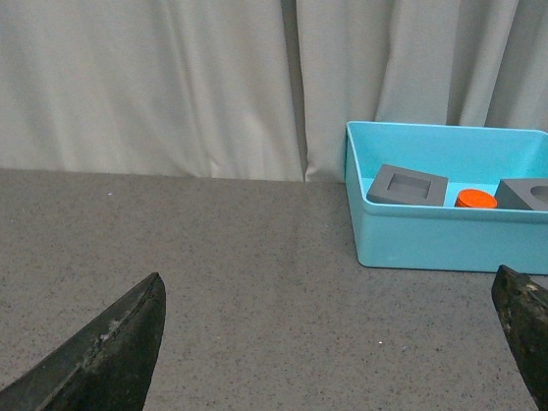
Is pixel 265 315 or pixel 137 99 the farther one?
pixel 137 99

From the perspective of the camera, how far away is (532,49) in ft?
1.826

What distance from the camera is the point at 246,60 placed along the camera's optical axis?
0.573 meters

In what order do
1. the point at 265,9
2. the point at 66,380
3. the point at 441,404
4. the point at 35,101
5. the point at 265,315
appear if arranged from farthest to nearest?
1. the point at 35,101
2. the point at 265,9
3. the point at 265,315
4. the point at 441,404
5. the point at 66,380

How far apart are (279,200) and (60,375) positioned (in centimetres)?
55.8

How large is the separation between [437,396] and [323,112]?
395mm

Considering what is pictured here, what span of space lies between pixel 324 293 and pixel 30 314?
32.1 cm

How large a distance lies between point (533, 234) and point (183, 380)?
15.97 inches

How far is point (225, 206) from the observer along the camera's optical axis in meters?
0.604

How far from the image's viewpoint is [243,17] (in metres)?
0.537

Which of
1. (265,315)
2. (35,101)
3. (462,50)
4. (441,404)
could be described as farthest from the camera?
(35,101)

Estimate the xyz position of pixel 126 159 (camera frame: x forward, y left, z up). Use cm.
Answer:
(67.3, 25.0, 7.7)

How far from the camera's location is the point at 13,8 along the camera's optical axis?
55.8 cm

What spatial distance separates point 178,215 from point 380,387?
0.365m

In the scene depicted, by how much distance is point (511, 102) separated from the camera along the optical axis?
2.005 feet

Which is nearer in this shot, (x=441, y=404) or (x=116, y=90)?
(x=441, y=404)

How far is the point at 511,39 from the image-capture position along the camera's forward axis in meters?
0.558

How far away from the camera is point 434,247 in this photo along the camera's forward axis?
0.454m

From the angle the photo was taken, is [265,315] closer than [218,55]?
Yes

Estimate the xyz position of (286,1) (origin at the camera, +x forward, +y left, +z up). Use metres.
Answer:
(0.533, -0.017, 0.277)

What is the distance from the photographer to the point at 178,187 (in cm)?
65.1

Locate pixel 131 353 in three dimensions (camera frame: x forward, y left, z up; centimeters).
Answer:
(8.0, 2.9, -3.0)

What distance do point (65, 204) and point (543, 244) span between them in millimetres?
655
